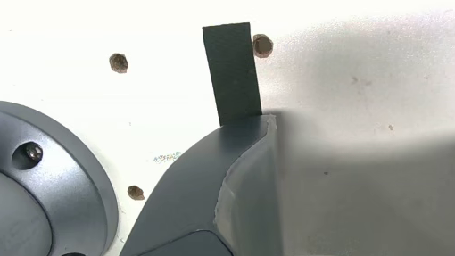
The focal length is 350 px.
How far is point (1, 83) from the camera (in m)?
0.164
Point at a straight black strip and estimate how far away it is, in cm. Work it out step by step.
Position in the image: (230, 70)
Opposite edges: (211, 76), (255, 70)
Size in pixels = √((255 − 211)² + (76 − 70)²) = 44 px
True size ≈ 1.9 cm
Depth = focal length × true size / size in pixels = 350 × 1.9 / 44 = 15.1 cm
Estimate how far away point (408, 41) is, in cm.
13.4
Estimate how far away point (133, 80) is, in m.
0.155
